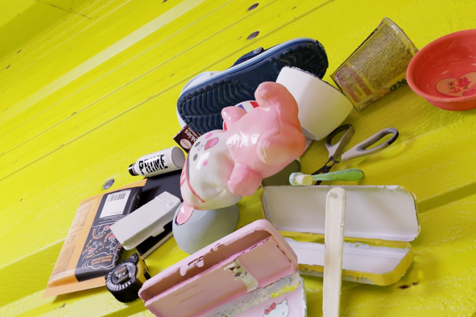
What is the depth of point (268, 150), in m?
0.756
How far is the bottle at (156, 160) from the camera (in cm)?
98.7
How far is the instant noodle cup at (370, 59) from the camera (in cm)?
78.0
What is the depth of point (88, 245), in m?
0.925
